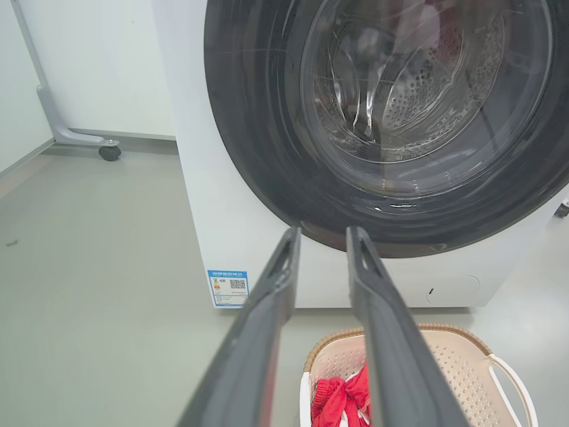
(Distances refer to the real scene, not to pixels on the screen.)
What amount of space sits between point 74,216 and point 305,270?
0.67 m

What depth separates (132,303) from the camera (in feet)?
2.03

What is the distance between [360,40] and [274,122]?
0.458 feet

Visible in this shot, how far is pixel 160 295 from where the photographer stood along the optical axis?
0.63 meters

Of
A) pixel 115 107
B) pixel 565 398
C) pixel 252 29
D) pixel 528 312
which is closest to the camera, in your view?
pixel 252 29

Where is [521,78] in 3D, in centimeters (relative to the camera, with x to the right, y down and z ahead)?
(28.6, -16.4, 31.0)

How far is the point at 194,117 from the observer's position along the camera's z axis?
1.120 feet

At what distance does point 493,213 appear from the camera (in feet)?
1.22

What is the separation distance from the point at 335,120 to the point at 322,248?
198 millimetres

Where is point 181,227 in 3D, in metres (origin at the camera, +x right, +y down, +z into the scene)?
(-0.261, 0.037, 0.786)

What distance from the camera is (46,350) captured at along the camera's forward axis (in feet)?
1.78

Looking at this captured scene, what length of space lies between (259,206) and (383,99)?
0.723ft

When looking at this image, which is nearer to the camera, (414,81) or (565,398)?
(414,81)

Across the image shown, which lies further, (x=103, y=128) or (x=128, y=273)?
(x=103, y=128)

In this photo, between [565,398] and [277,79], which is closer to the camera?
[277,79]

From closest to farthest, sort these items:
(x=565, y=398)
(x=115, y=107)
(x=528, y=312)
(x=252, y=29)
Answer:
(x=252, y=29), (x=565, y=398), (x=528, y=312), (x=115, y=107)

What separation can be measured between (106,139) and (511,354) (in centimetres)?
138.2

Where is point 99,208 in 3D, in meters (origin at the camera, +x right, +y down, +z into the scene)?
(-0.491, -0.013, 0.837)

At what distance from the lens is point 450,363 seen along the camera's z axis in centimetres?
43.8

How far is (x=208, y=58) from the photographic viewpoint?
0.29 meters

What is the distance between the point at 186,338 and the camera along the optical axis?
1.844 feet

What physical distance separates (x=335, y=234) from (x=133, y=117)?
940 mm

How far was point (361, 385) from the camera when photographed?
15.78 inches
